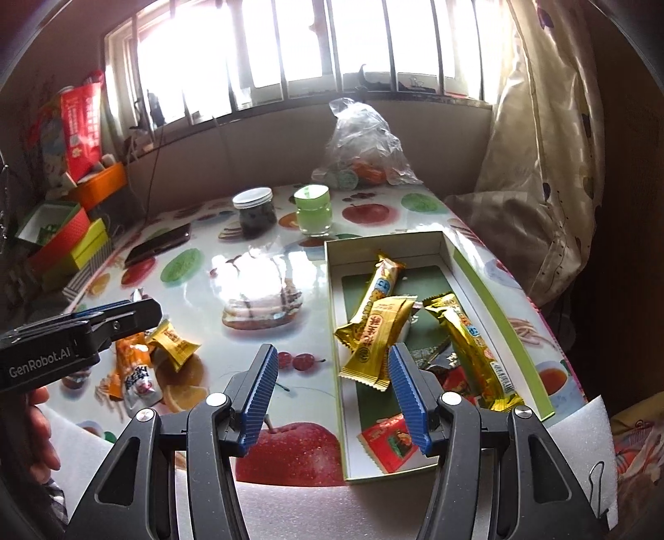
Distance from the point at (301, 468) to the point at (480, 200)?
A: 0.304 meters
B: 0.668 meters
B
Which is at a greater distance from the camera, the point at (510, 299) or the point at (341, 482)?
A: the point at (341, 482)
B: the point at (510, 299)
B
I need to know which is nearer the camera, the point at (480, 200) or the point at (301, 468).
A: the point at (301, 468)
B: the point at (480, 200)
A
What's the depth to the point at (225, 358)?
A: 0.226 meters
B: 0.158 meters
A
